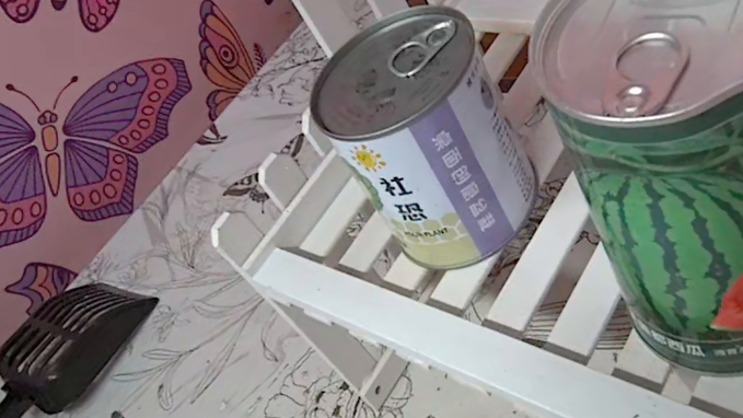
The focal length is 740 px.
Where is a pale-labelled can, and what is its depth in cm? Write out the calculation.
Position in the image: (404, 96)
Edge pixels: (372, 25), (473, 263)
Apparent size = √((473 - 372)² + (263 - 25)²) = 259 px
Real size ≈ 10.8 cm
Distance from the camera = focal length × real size / apparent size = 740 × 10.8 / 259 = 30.9 cm
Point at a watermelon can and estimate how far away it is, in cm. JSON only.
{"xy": [674, 50], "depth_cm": 19.4}
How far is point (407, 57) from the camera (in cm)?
31.1
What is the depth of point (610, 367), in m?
0.28
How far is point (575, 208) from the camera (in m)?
0.33
